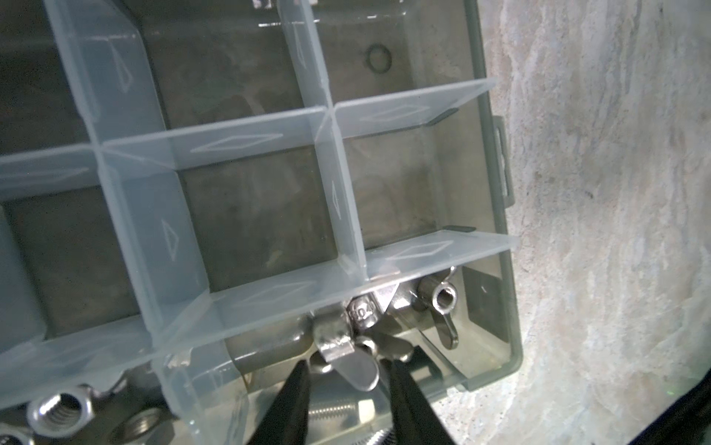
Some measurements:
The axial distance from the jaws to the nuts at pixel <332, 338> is 3.1 cm.
